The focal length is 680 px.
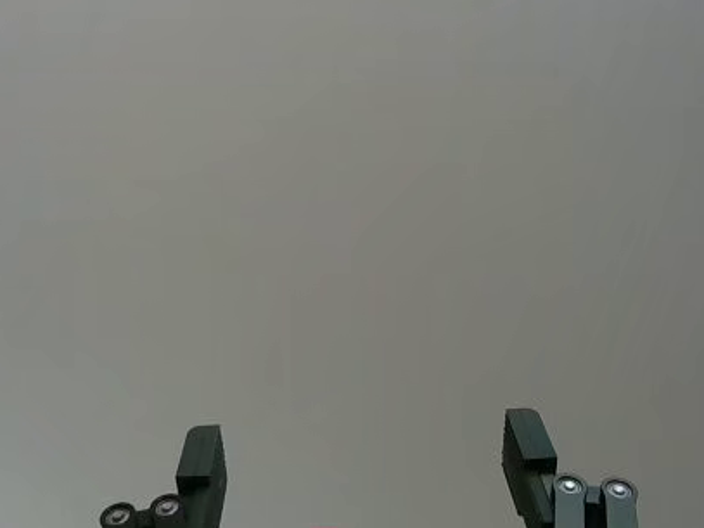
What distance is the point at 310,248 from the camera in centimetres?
35.0

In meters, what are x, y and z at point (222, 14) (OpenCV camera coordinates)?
(-0.071, -0.136, 0.367)

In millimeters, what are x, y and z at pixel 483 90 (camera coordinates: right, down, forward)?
(61, -81, 316)

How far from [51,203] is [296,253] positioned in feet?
0.554

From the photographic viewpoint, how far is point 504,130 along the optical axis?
12.33 inches

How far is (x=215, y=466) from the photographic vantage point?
0.153m

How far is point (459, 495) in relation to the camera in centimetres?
32.3

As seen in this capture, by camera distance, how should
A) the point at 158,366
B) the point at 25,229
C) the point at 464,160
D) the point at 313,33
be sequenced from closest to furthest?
the point at 464,160 < the point at 313,33 < the point at 158,366 < the point at 25,229

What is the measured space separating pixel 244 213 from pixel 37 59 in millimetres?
177

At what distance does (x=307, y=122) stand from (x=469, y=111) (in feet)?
0.276

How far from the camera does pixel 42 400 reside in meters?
0.417

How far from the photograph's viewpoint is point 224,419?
0.371 meters

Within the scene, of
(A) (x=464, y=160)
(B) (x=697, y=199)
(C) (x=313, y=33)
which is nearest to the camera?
(B) (x=697, y=199)

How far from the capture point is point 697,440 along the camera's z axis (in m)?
0.285

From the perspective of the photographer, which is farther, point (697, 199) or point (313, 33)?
point (313, 33)

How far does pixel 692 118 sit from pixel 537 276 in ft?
0.304

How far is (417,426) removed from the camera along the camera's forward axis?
33.1cm

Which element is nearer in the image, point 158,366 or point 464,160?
point 464,160

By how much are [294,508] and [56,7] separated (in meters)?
0.324

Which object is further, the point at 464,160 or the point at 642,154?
the point at 464,160

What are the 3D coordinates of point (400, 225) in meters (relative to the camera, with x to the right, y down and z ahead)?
(0.023, -0.019, 0.332)

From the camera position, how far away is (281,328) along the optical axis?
357 millimetres

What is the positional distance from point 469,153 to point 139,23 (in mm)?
209
